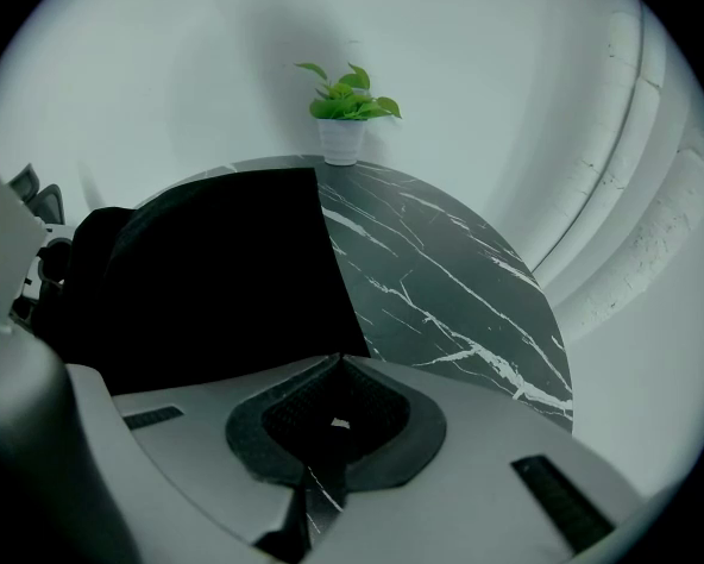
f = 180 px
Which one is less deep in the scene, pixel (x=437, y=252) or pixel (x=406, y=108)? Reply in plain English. Looking at pixel (x=437, y=252) and pixel (x=406, y=108), the camera sits closer to pixel (x=437, y=252).
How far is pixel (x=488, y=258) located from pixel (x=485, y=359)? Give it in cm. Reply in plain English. Going straight from pixel (x=488, y=258) to pixel (x=485, y=359) covers 13.3cm.
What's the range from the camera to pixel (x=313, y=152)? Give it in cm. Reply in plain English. From where the picture was taken, pixel (x=313, y=152) is about 40.6cm away.
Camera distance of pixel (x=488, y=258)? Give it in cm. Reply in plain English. Pixel (x=488, y=258) is at a depth of 19.2cm.
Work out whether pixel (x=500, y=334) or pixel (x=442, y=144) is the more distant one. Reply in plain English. Of pixel (x=500, y=334) and pixel (x=442, y=144), the one sitting further away is pixel (x=442, y=144).
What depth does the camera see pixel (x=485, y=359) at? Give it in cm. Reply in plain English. The depth at pixel (x=485, y=359) is 11.6cm.
